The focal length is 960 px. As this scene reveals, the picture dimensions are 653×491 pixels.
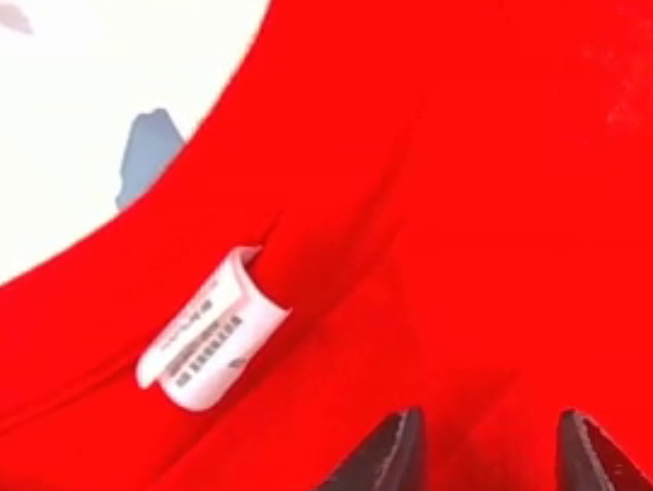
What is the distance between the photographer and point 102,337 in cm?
18.7

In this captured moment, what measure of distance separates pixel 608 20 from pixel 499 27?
0.020 m

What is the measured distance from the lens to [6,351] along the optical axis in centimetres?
19.1

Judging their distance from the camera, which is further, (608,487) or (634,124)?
(634,124)

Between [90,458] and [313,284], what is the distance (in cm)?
5.4

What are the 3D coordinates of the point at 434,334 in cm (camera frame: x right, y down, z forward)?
(2.0, 1.6, 17.2)

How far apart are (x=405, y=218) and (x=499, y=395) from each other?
0.036m

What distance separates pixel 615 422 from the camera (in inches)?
6.46

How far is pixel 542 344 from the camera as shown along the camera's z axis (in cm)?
16.8

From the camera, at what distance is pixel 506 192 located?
17.0 cm

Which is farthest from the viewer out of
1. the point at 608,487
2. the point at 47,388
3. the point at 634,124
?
the point at 47,388

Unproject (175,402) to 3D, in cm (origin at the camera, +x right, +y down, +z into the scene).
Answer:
(-2.7, 2.9, 17.9)

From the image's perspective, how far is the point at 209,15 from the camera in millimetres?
188

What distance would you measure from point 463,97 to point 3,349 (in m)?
0.098

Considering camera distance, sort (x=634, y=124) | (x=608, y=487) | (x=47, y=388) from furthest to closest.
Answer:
(x=47, y=388) > (x=634, y=124) > (x=608, y=487)

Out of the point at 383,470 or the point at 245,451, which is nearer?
the point at 383,470

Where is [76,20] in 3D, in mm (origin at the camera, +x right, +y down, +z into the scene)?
(-46, -42, 193)

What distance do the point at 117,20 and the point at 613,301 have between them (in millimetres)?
107

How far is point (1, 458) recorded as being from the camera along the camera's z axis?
18.9cm

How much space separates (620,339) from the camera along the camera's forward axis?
0.541ft

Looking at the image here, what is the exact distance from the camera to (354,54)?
0.180 metres

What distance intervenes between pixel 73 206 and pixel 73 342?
0.026 metres
